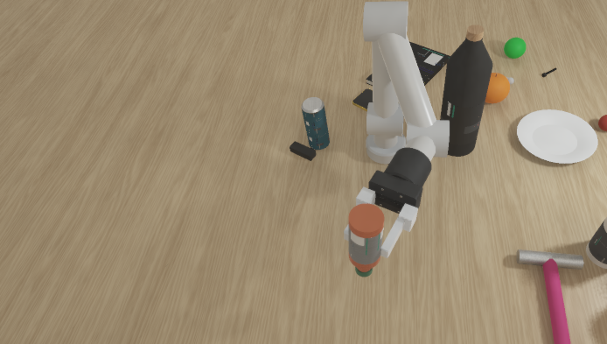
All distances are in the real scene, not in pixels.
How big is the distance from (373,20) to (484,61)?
0.229 meters

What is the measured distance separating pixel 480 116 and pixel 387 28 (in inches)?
11.97

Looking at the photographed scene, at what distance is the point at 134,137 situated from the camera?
1.217 meters

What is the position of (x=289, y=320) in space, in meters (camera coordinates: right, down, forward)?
(-0.026, 0.280, 0.823)

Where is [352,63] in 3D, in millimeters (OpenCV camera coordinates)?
(148, -321, 1281)

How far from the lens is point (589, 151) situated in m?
0.934

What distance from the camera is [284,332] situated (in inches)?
31.92

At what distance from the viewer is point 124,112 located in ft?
4.245

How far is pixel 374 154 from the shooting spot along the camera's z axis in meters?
1.008

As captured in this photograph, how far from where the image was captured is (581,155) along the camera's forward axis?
93.5cm

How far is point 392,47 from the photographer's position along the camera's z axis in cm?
79.5

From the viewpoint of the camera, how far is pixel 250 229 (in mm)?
966

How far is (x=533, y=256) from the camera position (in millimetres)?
797

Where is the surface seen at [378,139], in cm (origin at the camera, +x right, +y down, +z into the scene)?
(17.3, -7.5, 99.5)

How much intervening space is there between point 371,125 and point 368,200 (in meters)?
0.271

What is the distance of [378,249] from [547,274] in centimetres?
35.7
